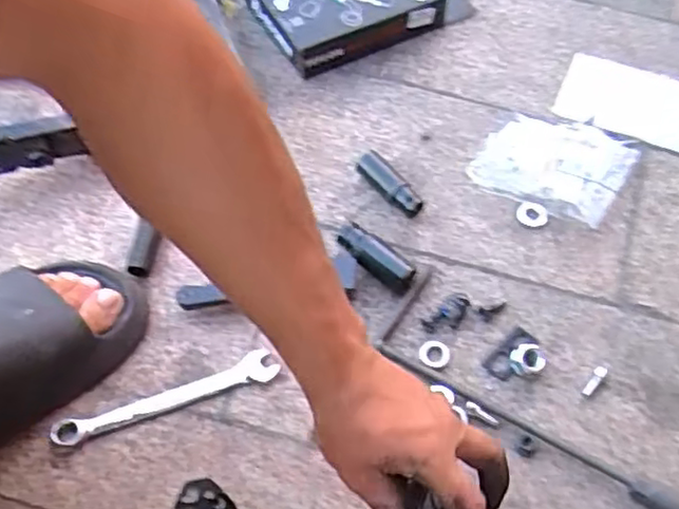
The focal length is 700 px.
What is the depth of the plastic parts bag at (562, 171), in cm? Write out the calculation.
Edge pixels: (485, 140), (622, 189)
True size parallel to the image plane ≈ 14.5 cm
Size in the image = √((622 - 485)² + (189 - 140)²) = 145 px
Distance from the camera = focal length · true size / size in the image = 700 · 14.5 / 145 = 70.0 cm
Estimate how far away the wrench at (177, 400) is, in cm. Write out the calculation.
Edge pixels: (48, 439), (280, 362)
True size parallel to the image plane ≈ 19.5 cm
Size in the image = √((280 - 48)² + (439 - 362)²) = 244 px
Distance from the camera = focal length · true size / size in the image = 700 · 19.5 / 244 = 55.9 cm
